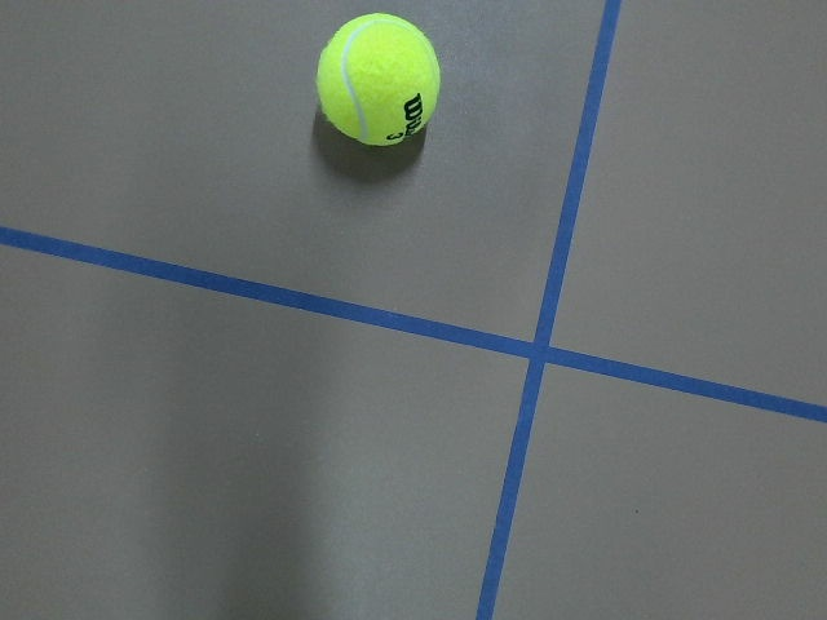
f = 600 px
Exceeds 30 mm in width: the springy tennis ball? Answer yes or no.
Yes.
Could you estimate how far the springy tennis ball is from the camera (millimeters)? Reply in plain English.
About 307 mm from the camera.
